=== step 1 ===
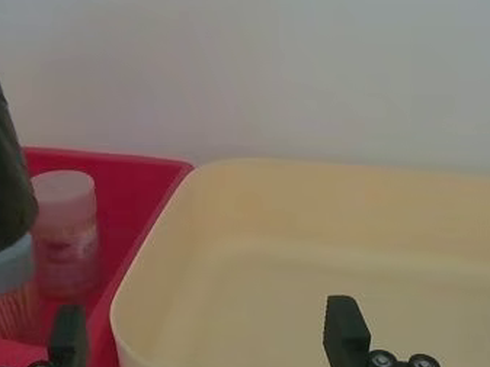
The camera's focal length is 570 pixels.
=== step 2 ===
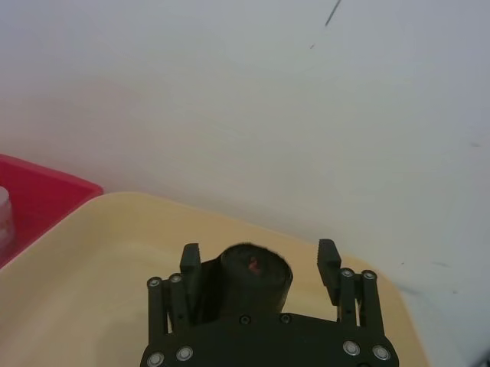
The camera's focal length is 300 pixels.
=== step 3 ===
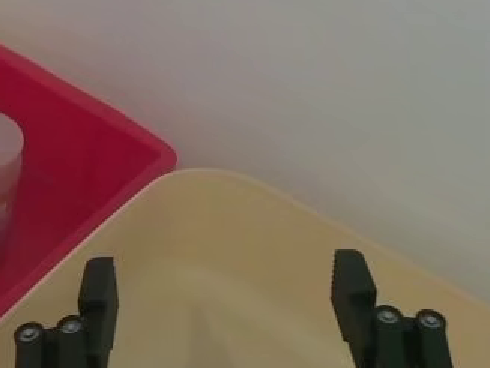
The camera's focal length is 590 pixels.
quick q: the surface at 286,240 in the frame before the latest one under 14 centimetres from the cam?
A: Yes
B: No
B

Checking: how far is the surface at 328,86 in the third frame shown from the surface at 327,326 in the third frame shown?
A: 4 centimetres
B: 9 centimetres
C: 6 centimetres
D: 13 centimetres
D

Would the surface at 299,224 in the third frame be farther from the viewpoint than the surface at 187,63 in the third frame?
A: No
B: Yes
A

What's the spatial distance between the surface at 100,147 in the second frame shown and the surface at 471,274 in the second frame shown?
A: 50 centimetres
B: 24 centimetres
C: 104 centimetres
A

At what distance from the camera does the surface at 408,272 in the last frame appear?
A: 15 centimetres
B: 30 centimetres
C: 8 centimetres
B

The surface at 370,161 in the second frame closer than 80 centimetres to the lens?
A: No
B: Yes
B

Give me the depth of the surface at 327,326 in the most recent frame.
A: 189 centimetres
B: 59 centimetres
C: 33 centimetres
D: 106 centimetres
C

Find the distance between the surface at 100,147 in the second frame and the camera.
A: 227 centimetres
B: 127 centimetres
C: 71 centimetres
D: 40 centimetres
D

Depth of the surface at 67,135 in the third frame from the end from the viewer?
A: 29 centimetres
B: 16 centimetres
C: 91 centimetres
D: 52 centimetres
D

